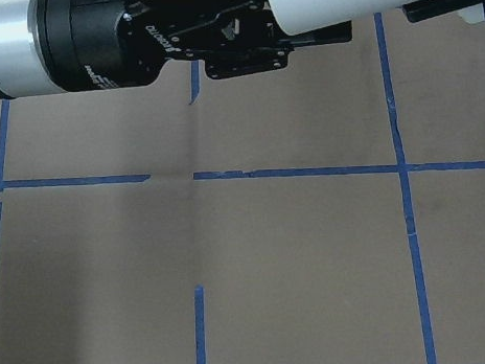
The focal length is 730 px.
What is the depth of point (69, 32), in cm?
43.9
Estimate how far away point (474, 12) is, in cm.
38.3
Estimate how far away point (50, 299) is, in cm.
83.0
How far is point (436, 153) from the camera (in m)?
0.876
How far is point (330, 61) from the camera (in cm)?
94.3
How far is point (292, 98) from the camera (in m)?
0.919
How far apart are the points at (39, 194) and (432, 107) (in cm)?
49.6
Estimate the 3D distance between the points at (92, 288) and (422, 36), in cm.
53.1
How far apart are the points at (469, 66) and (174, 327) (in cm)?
49.8
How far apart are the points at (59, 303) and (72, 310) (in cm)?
1.8
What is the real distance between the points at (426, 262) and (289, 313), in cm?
17.0
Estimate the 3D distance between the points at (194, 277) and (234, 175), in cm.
13.7
